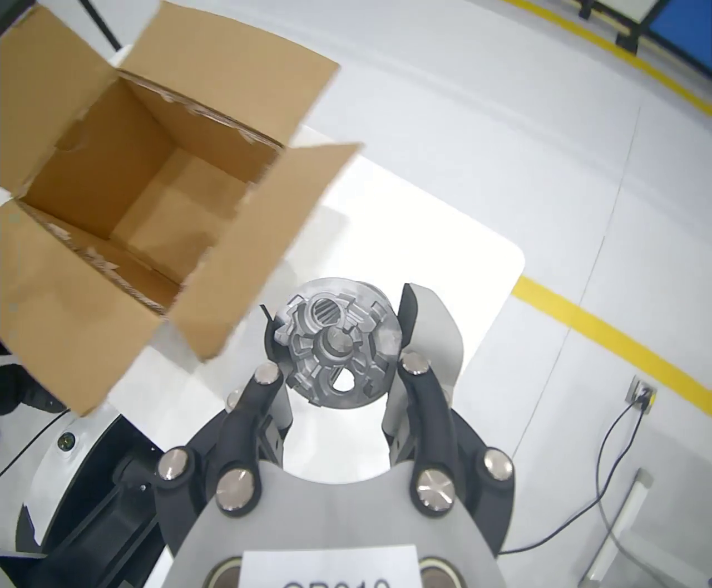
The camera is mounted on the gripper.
### What's the distance from my viewpoint to the spot at pixel (196, 470)? Measure in mm.
About 67 millimeters.

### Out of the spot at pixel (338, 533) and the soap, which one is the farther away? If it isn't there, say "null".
null

